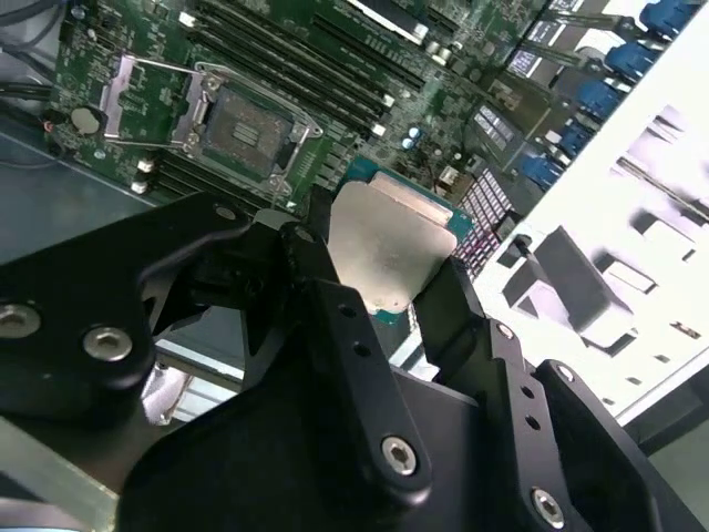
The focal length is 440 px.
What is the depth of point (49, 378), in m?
0.053
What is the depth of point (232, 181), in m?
0.365
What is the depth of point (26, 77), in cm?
34.2
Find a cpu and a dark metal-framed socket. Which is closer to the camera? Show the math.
Cpu: pixel (390, 238), depth ≈ 14.2 cm
Dark metal-framed socket: pixel (246, 124), depth ≈ 33.8 cm
Comparison: 14.2 < 33.8
Closer: cpu
